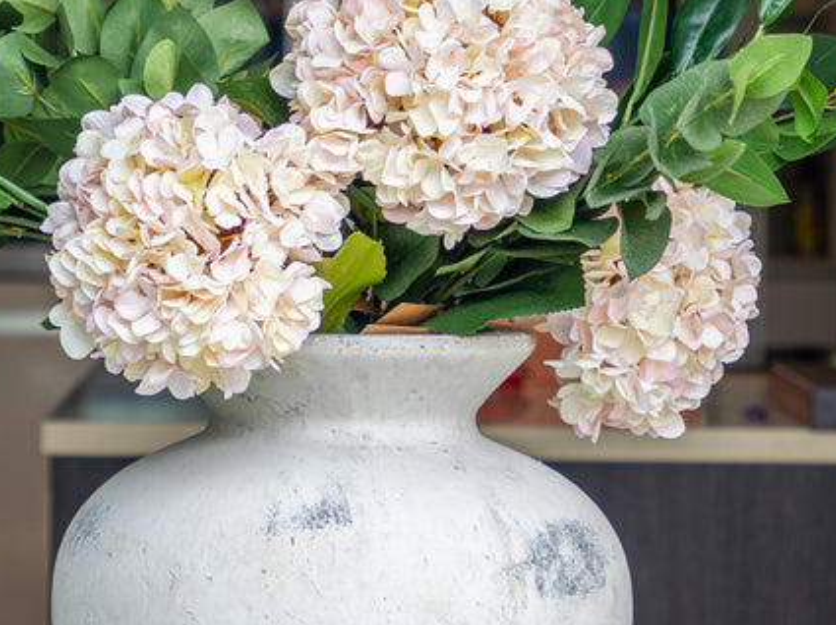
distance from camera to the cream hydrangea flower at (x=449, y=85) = 142.7 centimeters
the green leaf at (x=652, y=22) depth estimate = 148.6 centimeters
